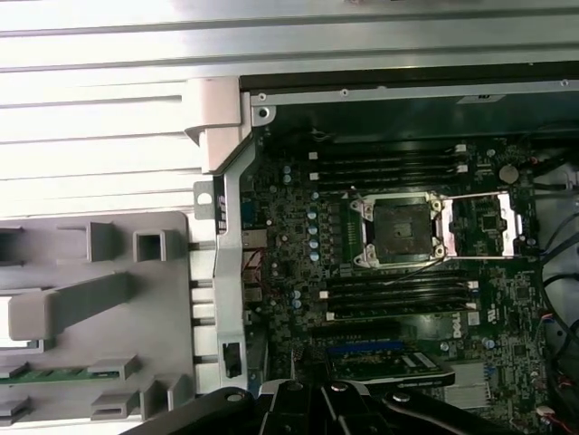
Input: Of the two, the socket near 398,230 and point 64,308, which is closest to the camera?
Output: Point 64,308.
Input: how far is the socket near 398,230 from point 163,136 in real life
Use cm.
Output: 26.5 cm.
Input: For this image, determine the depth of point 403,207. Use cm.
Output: 36.2 cm.
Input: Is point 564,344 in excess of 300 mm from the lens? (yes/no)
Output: Yes.
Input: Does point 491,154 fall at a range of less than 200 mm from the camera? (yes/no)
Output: No.
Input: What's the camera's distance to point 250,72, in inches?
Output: 15.2 in.
